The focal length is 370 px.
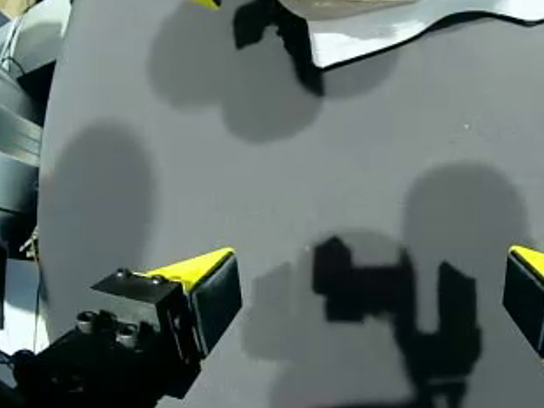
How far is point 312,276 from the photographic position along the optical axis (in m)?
0.219

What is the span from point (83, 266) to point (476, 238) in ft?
0.939

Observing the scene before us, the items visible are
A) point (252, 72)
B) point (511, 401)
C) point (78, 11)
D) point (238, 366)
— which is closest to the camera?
point (511, 401)

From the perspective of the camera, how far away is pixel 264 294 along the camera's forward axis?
0.746ft

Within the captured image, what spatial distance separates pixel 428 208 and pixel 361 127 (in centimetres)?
6.4

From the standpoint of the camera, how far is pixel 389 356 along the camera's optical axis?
0.199 m

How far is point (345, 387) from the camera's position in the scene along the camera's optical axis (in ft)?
0.672

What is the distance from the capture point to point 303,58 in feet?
0.782

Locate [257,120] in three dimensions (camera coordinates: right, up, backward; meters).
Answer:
(-0.010, 0.054, -0.243)

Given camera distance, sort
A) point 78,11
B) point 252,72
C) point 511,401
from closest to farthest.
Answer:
1. point 511,401
2. point 252,72
3. point 78,11

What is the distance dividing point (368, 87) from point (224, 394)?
22.6 cm

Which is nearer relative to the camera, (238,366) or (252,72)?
(238,366)

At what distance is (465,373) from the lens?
0.600ft

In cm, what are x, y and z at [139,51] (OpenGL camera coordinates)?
(-11.9, 12.0, -28.8)

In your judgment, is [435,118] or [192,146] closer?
[435,118]

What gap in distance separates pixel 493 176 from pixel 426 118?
55mm

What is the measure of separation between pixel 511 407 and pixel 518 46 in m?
0.239

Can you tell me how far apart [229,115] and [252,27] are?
0.070m

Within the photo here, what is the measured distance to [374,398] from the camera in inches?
7.82

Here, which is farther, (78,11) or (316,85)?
(78,11)

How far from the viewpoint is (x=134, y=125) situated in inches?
10.92

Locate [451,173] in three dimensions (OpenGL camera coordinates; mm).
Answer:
(104, 16, -199)

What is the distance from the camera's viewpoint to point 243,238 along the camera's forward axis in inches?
9.28
